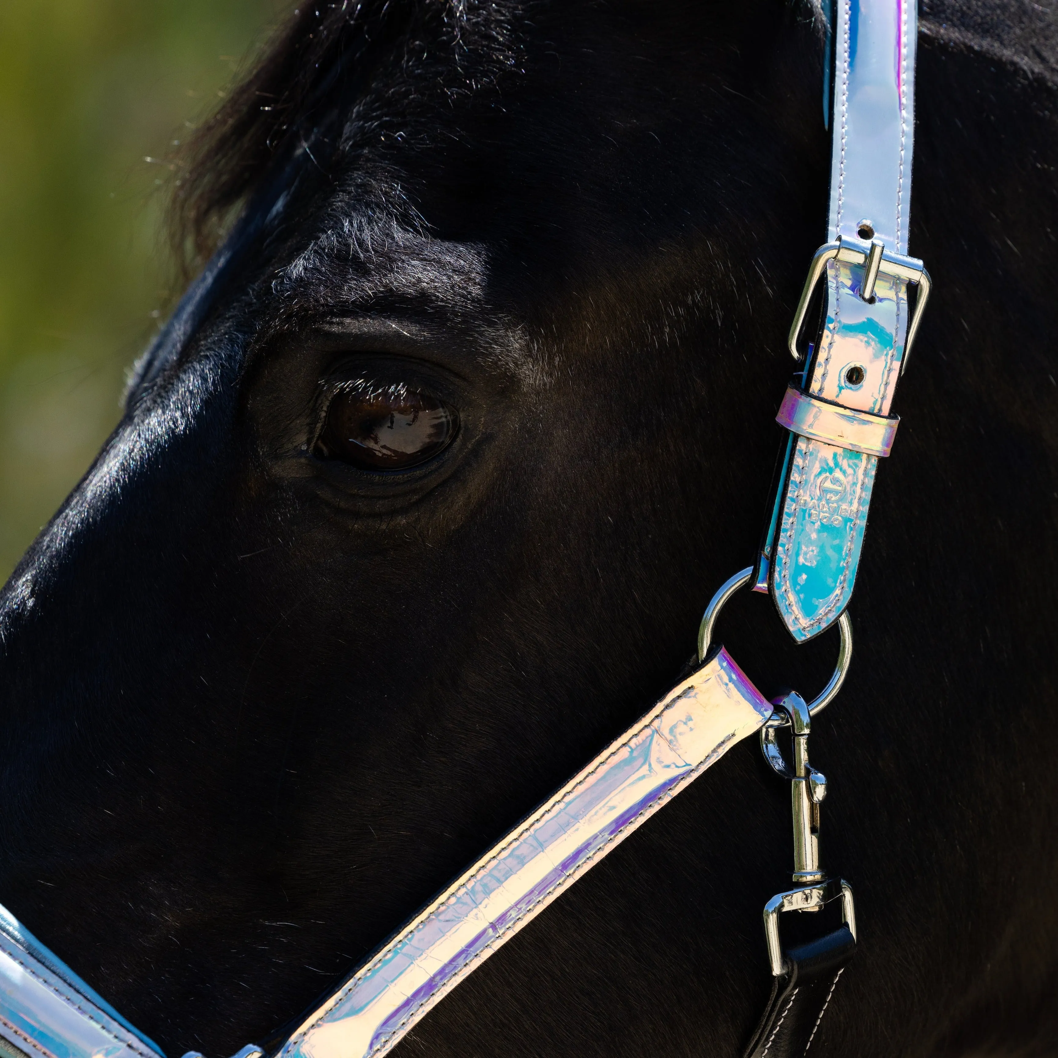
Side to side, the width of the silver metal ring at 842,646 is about 5.2cm.
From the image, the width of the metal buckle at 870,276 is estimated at 4.1cm.
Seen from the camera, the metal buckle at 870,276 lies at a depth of 58.0cm.
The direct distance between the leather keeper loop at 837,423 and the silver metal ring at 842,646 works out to 7.6cm.
